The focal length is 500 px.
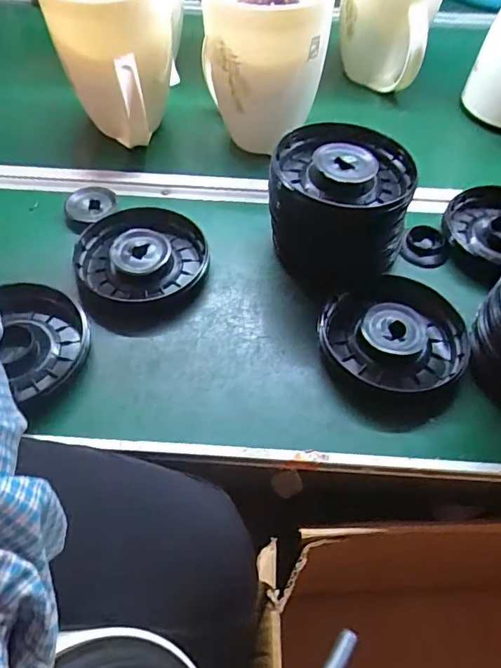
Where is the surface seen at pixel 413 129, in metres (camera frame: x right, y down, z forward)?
(0.238, -0.298, 0.722)

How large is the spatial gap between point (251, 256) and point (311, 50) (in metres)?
0.233

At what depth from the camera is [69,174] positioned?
0.603m

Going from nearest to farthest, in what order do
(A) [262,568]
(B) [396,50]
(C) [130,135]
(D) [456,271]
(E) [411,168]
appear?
(A) [262,568] < (E) [411,168] < (D) [456,271] < (C) [130,135] < (B) [396,50]

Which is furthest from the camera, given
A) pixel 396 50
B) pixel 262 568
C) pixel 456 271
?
pixel 396 50

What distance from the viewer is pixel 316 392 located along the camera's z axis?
46.5 cm

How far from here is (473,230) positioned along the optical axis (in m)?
0.584

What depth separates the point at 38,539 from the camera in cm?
19.8

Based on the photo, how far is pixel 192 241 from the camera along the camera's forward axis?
1.802 feet

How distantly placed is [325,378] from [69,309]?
259 millimetres

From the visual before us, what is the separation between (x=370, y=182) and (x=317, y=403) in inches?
8.52

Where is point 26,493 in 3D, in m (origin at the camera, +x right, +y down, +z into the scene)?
(-0.089, 0.063, 0.196)

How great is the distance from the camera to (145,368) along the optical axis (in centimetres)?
47.6

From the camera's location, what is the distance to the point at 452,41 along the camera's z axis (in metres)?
0.862

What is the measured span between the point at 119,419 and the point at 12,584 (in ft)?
0.865

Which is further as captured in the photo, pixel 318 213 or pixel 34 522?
pixel 318 213

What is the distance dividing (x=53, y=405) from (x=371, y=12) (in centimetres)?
68.1

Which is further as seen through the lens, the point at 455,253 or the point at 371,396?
the point at 455,253

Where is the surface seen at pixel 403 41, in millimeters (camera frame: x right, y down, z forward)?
(217, -415, 704)

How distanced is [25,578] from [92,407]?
270 millimetres

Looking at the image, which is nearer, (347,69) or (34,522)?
(34,522)

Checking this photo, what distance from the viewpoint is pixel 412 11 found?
65.6 cm

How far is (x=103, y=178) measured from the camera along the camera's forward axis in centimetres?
60.7
